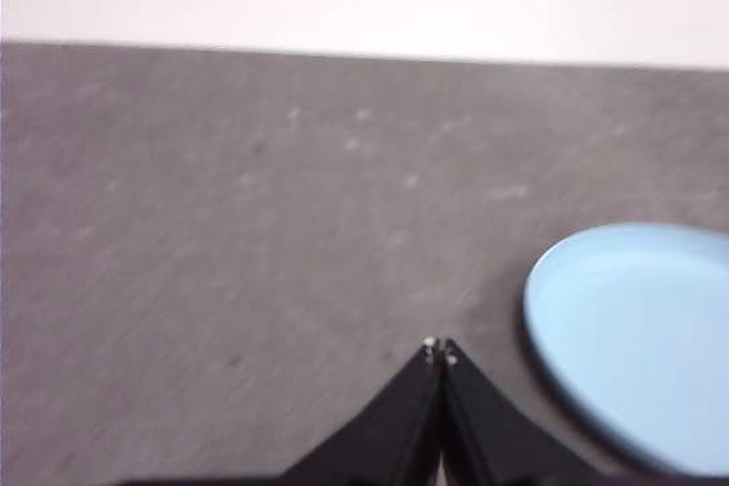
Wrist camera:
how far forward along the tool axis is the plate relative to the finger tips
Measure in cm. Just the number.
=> 17.2
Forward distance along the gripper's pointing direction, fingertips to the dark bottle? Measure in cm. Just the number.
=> Dark bottle not found
